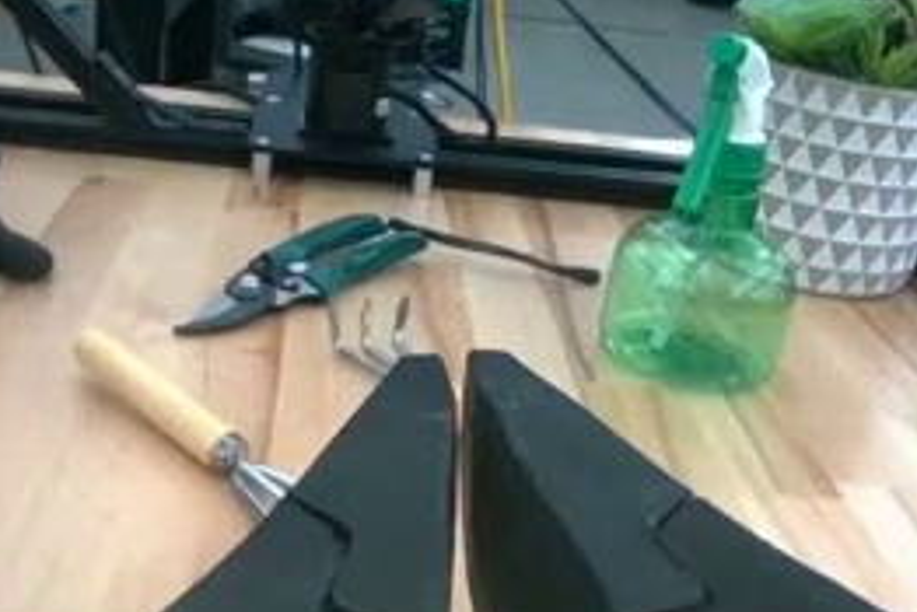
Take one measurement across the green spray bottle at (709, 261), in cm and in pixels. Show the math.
True size ~ 15.6 cm
Edges: (678, 386), (762, 50)
Size in pixels = sqrt((762 - 678)**2 + (386 - 50)**2) = 346 px
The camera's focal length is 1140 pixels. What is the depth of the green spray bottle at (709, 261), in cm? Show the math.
Distance from the camera = focal length * true size / size in pixels = 1140 * 15.6 / 346 = 51.4 cm
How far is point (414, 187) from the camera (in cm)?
75.1
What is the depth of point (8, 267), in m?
0.562
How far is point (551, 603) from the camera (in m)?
0.074
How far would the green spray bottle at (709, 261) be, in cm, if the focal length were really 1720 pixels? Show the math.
Distance from the camera = focal length * true size / size in pixels = 1720 * 15.6 / 346 = 77.5 cm
